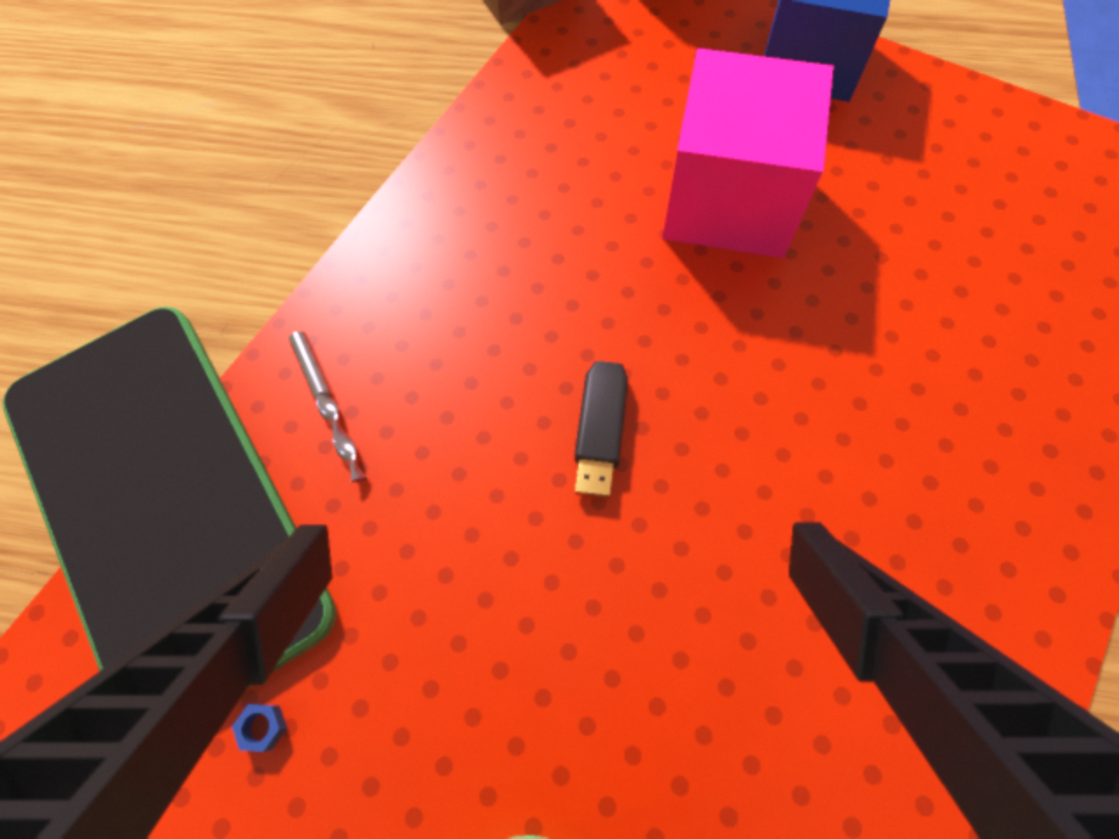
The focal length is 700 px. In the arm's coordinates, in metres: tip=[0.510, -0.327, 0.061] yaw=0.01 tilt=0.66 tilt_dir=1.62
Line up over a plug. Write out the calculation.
Plug: pixel (600, 429)
Spot straight below the gripper: (567, 606)
Error right in the picture ≈ 0.013 m
Error up in the picture ≈ 0.059 m
Picture right, in the arm's axes = (cos(yaw), sin(yaw)) = (cos(0.01), sin(0.01)) = (1.000, 0.010)
Picture up, in the arm's axes = (-sin(yaw), cos(yaw)) = (-0.010, 1.000)
Move = error right × picture right + error up × picture up = 0.013 × (1.000, 0.010) + 0.059 × (-0.010, 1.000) = (0.012, 0.059) m
Target = tip + move = (0.510, -0.327) + (0.012, 0.059) = (0.522, -0.268) m
Length of the move = √(0.012² + 0.059²) = 0.060 m
Lined up before the move (within 0.02 m)? 0.060 ≥ 0.02, so no
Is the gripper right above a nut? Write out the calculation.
Nut: pixel (245, 728)
Spot straight below the gripper: (567, 606)
Error right in the picture ≈ -0.099 m
Error up in the picture ≈ -0.037 m
Picture right, in the arm's axes = (cos(yaw), sin(yaw)) = (cos(0.01), sin(0.01)) = (1.000, 0.010)
Picture up, in the arm's axes = (-sin(yaw), cos(yaw)) = (-0.010, 1.000)
Move = error right × picture right + error up × picture up = -0.099 × (1.000, 0.010) + (-0.037) × (-0.010, 1.000) = (-0.099, -0.038) m
Target = tip + move = (0.510, -0.327) + (-0.099, -0.038) = (0.411, -0.365) m
Length of the move = √((-0.099)² + (-0.038)²) = 0.106 m
Lined up (within 0.02 m)? 0.106 ≥ 0.02, so no
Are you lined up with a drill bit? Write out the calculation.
Drill bit: pixel (326, 402)
Spot straight below the gripper: (567, 606)
Error right in the picture ≈ -0.087 m
Error up in the picture ≈ 0.073 m
Picture right, in the arm's axes = (cos(yaw), sin(yaw)) = (cos(0.01), sin(0.01)) = (1.000, 0.010)
Picture up, in the arm's axes = (-sin(yaw), cos(yaw)) = (-0.010, 1.000)
Move = error right × picture right + error up × picture up = -0.087 × (1.000, 0.010) + 0.073 × (-0.010, 1.000) = (-0.088, 0.072) m
Target = tip + move = (0.510, -0.327) + (-0.088, 0.072) = (0.422, -0.255) m
Length of the move = √((-0.088)² + 0.072²) = 0.114 m
Lined up (within 0.02 m)? 0.114 ≥ 0.02, so no
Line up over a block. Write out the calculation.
Block: pixel (829, 37)
Spot straight below the gripper: (567, 606)
Error right in the picture ≈ 0.110 m
Error up in the picture ≈ 0.223 m
Picture right, in the arm's axes = (cos(yaw), sin(yaw)) = (cos(0.01), sin(0.01)) = (1.000, 0.010)
Picture up, in the arm's axes = (-sin(yaw), cos(yaw)) = (-0.010, 1.000)
Move = error right × picture right + error up × picture up = 0.110 × (1.000, 0.010) + 0.223 × (-0.010, 1.000) = (0.108, 0.224) m
Target = tip + move = (0.510, -0.327) + (0.108, 0.224) = (0.618, -0.103) m
Length of the move = √(0.108² + 0.224²) = 0.249 m
Lined up before the move (within 0.02 m)? 0.249 ≥ 0.02, so no
